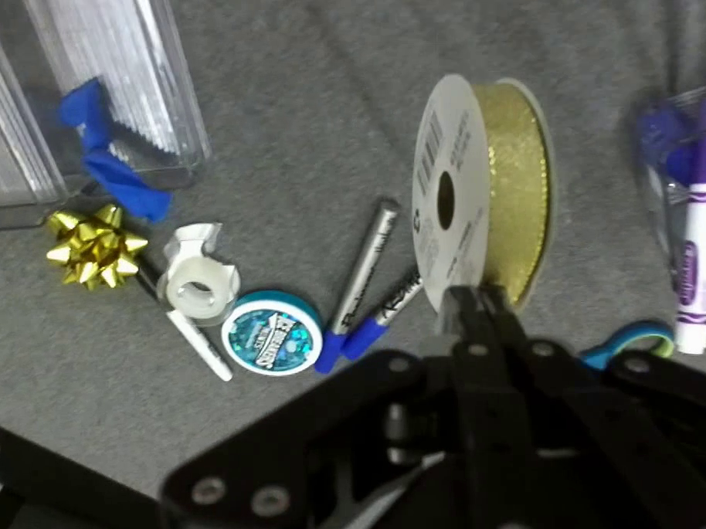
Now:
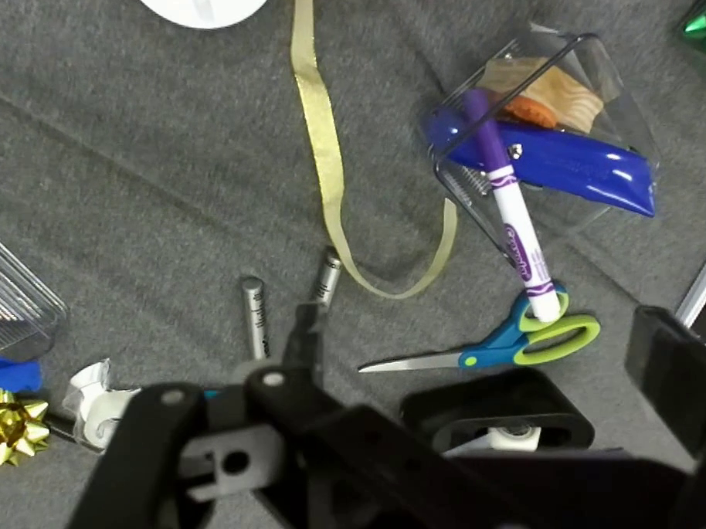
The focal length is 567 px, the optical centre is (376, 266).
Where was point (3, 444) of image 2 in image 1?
[92, 264]
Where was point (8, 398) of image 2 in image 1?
[116, 221]
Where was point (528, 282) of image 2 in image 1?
[686, 307]
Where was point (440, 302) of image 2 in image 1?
[549, 301]
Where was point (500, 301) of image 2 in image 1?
[603, 325]
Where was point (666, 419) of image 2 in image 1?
on the gripper
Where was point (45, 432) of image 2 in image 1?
[133, 269]
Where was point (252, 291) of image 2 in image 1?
[388, 213]
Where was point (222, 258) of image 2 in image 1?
[376, 169]
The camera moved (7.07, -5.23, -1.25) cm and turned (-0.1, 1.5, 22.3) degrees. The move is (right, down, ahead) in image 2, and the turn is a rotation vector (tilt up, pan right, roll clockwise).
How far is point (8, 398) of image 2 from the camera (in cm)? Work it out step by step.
Match in image 1: (116, 221)
Lens distortion: small
Without the rotation = (116, 221) rotated by (0.1, -1.5, -22.3) degrees = (100, 326)
Parallax in x = 100 - 8 = 92 px
Pixels from centre = 100 - 376 = -276 px
Depth = (focal length * move right - pixels from centre * move ahead) / parallax = (567 * 7.07 - (-276) * (-1.25)) / 92 = (4008.69 - 345) / 92 = 3663.69 / 92 = 39.8 cm
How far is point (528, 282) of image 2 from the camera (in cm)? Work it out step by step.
Match in image 1: (686, 307)
Lens distortion: small
Without the rotation = (686, 307) rotated by (0.1, -1.5, -22.3) degrees = (660, 189)
Parallax in x = 660 - 528 = 132 px
Pixels from centre = 660 - 376 = 284 px
Depth = (focal length * move right - pixels from centre * move ahead) / parallax = (567 * 7.07 - 284 * (-1.25)) / 132 = (4008.69 - (-355)) / 132 = 4363.69 / 132 = 33.1 cm
